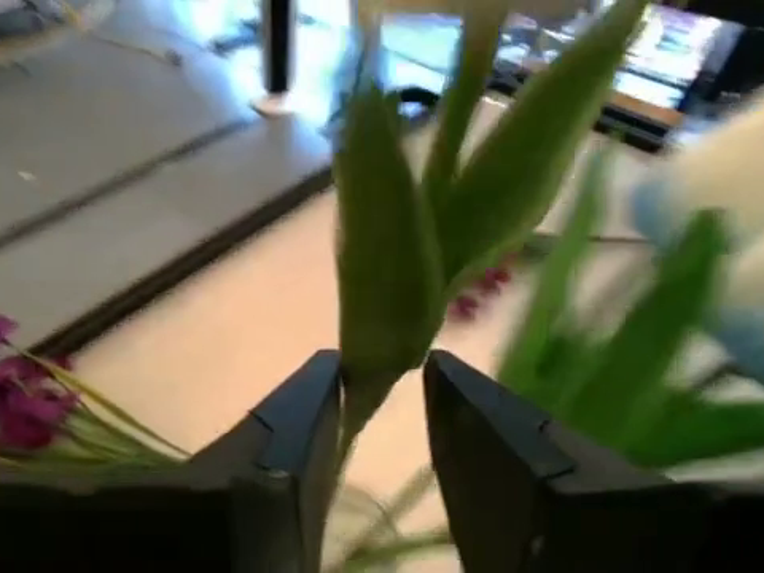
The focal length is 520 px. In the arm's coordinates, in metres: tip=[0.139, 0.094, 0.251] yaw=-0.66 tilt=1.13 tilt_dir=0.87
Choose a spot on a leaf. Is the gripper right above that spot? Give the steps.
Leaf: pixel (519, 161)
Where the gripper would land: (372, 381)
Error right in the image ≈ 0.026 m
Error up in the image ≈ 0.030 m
Image right, in the arm's axes = (cos(yaw), sin(yaw)) = (cos(-0.66), sin(-0.66)) = (0.790, -0.613)
Image up, in the arm's axes = (-sin(yaw), cos(yaw)) = (0.613, 0.790)
Move = error right * image right + error up * image up = 0.026 * (0.790, -0.613) + 0.030 * (0.613, 0.790) = (0.039, 0.008) m
Target = tip + move = (0.139, 0.094) + (0.039, 0.008) = (0.178, 0.102) m
Distance to move = sqrt(0.039^2 + 0.008^2) = 0.040 m
Lined up (within 0.02 m)? 0.040 >= 0.02, so no
